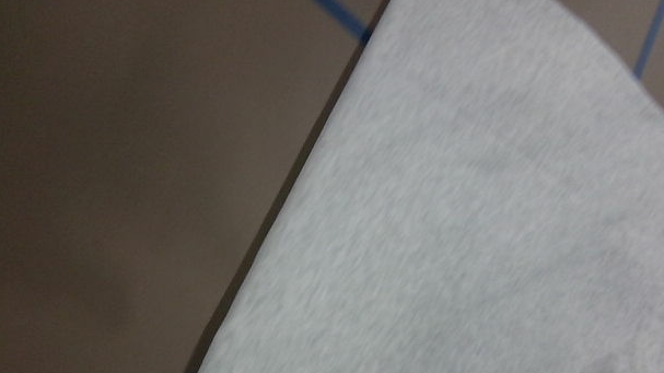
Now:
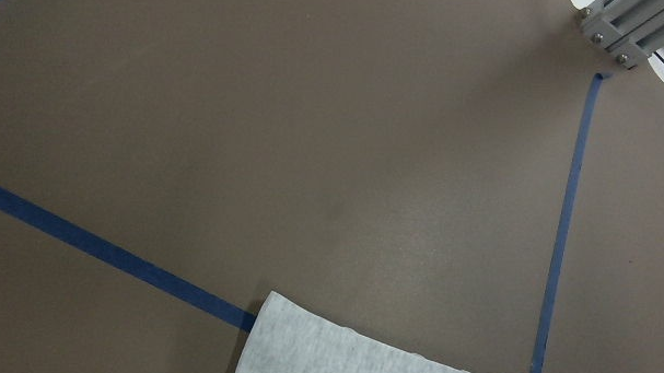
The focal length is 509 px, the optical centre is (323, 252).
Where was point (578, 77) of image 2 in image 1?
out of view
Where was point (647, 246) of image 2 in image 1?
out of view
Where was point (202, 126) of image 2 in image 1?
out of view
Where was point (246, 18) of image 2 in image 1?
out of view
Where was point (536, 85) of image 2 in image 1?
out of view
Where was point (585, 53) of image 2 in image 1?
out of view
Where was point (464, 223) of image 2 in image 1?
[576, 7]
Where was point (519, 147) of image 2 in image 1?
out of view
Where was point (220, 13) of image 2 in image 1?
out of view
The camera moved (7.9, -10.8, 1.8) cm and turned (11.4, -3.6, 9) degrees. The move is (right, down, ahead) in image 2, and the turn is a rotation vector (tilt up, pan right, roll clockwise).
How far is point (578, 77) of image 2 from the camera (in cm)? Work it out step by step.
In image 1: out of view, so can't triangulate
Depth by eye ≈ 45.4 cm
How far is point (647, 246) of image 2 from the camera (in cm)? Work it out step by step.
In image 1: out of view, so can't triangulate
Depth by eye ≈ 43.1 cm
